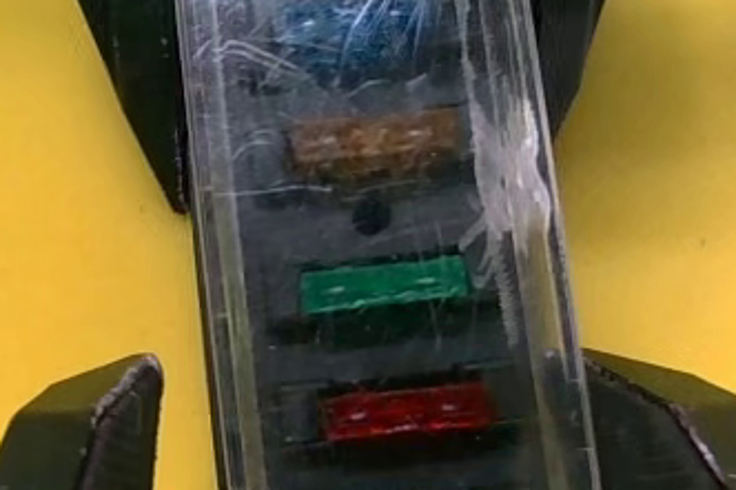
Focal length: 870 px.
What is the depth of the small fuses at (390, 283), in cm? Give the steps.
True span ≈ 1.9 cm
Opposite edges: (300, 294), (466, 275)
Apparent span = √((466 − 300)² + (294 − 275)²) = 167 px
Distance = focal length × true span / apparent span = 870 × 1.9 / 167 = 9.9 cm
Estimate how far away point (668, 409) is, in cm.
7.9
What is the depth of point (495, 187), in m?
0.101
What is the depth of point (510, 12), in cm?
10.3
